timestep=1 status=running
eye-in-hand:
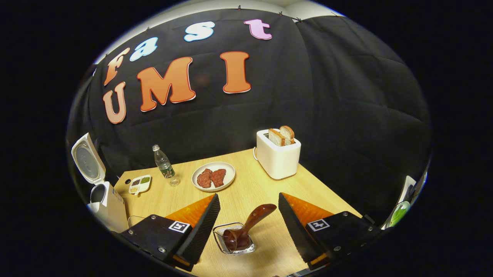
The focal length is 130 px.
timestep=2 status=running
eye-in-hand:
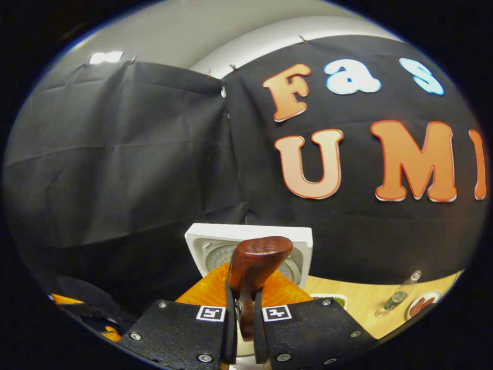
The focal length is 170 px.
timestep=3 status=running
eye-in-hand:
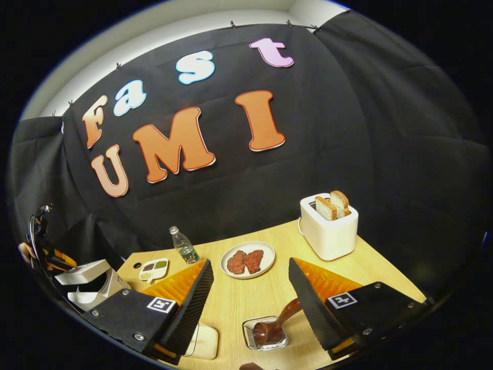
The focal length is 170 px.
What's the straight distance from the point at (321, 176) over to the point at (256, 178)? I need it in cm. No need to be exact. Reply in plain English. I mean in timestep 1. Straight line: 64 centimetres.
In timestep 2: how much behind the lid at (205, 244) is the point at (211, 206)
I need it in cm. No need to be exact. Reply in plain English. 59 centimetres farther.
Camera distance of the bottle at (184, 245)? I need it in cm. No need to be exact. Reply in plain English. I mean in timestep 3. 50 centimetres or so.
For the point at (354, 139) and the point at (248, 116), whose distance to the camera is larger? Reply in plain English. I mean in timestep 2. I'd go with the point at (248, 116).
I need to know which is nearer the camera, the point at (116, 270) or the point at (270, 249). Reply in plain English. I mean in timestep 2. The point at (270, 249) is closer to the camera.
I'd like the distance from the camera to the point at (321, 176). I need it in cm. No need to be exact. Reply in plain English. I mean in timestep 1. 80 centimetres, roughly.
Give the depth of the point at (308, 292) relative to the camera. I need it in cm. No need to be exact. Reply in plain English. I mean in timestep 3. 8 centimetres or so.
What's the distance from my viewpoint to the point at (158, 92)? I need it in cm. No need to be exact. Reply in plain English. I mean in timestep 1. It's about 51 centimetres away.
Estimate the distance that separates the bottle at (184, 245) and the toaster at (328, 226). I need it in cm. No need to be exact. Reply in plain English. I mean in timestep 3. It's about 45 centimetres.
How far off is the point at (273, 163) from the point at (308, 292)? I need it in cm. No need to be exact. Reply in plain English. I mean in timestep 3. Roughly 66 centimetres.
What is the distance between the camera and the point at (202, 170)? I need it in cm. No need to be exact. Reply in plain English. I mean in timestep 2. The point at (202, 170) sits about 86 centimetres away.
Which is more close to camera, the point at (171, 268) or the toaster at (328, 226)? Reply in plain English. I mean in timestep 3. The toaster at (328, 226).
